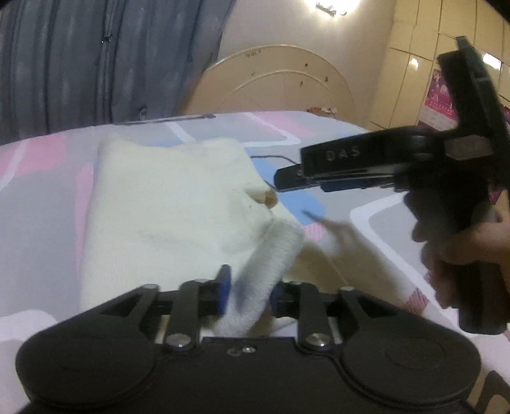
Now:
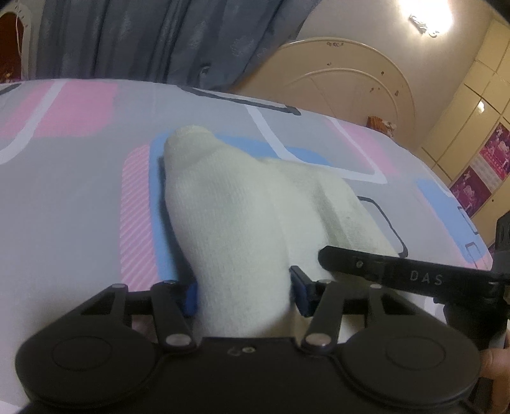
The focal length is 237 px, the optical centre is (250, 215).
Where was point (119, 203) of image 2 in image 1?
[73, 192]
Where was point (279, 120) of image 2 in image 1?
[193, 126]
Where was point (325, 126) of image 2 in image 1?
[239, 120]
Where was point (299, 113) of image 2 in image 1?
[213, 116]
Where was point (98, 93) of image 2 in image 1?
[53, 142]
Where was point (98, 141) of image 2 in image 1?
[57, 167]
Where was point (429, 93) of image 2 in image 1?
[357, 68]
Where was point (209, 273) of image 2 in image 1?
[113, 191]
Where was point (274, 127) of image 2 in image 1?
[188, 131]
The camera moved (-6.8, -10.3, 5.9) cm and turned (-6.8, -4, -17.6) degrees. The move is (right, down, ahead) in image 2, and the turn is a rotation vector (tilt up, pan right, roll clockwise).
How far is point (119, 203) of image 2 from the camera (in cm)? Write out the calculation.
Match in image 1: (73, 192)
Lens distortion: too large to triangulate
Depth by eye ~ 16.5 cm
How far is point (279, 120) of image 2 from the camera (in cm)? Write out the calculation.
Match in image 1: (193, 126)
Lens distortion: too large to triangulate
Depth by eye ~ 39.0 cm
